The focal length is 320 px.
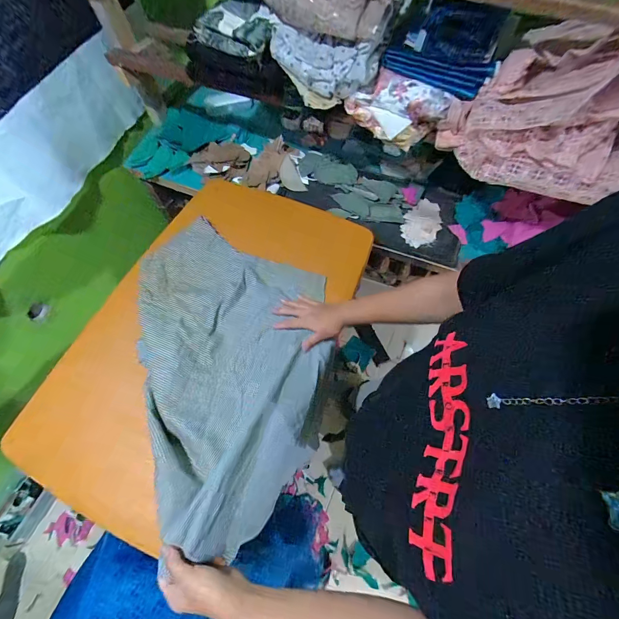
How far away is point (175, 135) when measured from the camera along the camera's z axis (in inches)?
38.41

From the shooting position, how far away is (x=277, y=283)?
68.9 centimetres

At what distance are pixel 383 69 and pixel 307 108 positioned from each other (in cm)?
16.7

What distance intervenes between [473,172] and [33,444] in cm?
91.4

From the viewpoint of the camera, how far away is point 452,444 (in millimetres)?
214

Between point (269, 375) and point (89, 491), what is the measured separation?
13.43 inches

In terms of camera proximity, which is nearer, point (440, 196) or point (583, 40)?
point (583, 40)

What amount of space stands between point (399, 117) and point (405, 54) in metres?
0.10

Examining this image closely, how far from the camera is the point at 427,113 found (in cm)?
59.8

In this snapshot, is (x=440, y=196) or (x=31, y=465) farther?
(x=440, y=196)

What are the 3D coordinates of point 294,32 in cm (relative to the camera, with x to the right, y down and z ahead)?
(-2.7, -50.0, 57.8)

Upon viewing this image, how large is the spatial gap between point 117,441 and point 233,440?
215 mm

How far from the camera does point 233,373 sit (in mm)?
600

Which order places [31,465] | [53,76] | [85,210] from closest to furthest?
[31,465]
[53,76]
[85,210]

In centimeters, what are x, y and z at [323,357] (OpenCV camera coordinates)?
(2.7, 9.5, 62.0)

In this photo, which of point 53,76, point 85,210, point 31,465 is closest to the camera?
point 31,465

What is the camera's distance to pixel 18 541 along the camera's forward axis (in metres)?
1.08

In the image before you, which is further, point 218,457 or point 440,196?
point 440,196

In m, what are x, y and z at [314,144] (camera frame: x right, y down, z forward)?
(0.015, -0.513, 0.992)

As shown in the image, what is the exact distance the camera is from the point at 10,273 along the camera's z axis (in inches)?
44.61

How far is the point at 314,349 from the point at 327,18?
576mm

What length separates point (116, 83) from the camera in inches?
35.18

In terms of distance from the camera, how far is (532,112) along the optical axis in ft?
1.72
